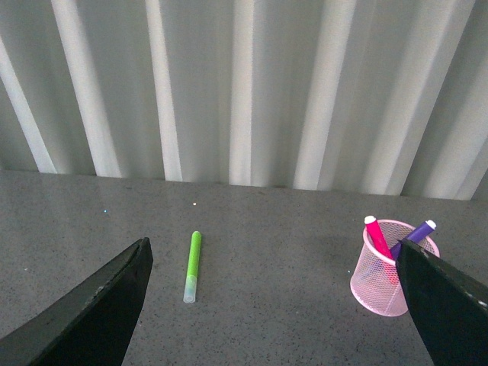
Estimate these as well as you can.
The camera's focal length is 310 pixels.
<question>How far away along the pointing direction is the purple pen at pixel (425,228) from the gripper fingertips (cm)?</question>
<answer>22.4 centimetres</answer>
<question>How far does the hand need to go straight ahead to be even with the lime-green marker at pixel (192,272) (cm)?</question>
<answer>24.3 centimetres</answer>
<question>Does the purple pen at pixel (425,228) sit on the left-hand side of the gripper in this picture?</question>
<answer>no</answer>
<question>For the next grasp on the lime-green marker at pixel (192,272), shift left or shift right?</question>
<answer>left</answer>
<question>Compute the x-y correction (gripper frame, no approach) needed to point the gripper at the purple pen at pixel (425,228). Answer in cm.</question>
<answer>right by 21.9 centimetres, down by 16.4 centimetres</answer>
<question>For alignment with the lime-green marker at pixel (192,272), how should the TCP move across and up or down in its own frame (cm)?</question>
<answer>left by 8.3 centimetres, down by 25.8 centimetres</answer>
